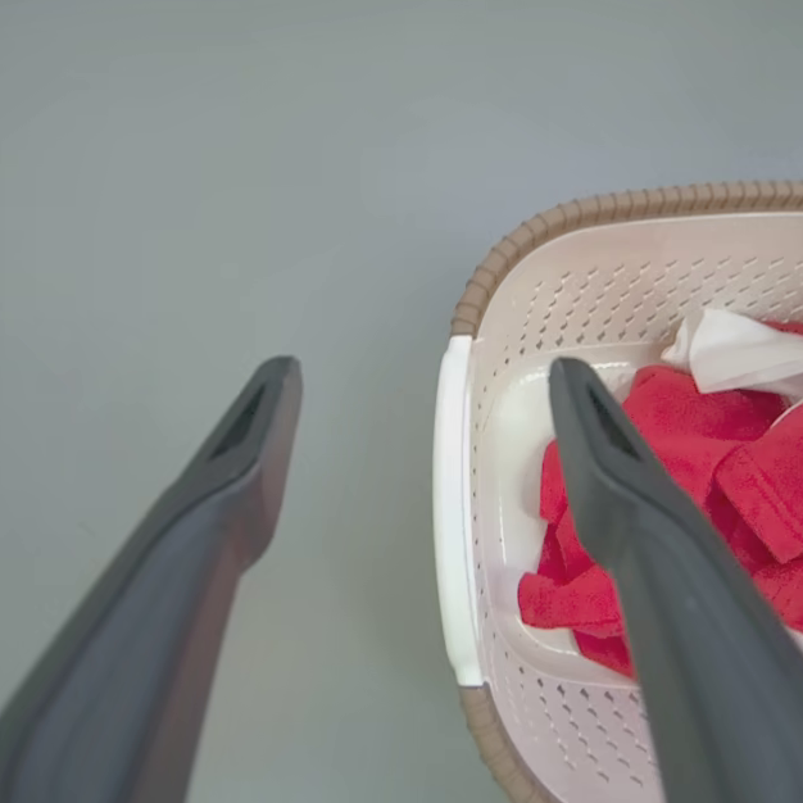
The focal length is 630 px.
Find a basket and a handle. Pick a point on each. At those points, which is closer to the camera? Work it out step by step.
Basket: at (608, 287), depth ≈ 29.0 cm
Handle: at (452, 504), depth ≈ 18.9 cm
Comparison: 18.9 < 29.0
Answer: handle
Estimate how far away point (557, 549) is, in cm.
31.6
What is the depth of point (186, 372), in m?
0.36
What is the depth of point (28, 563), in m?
0.33
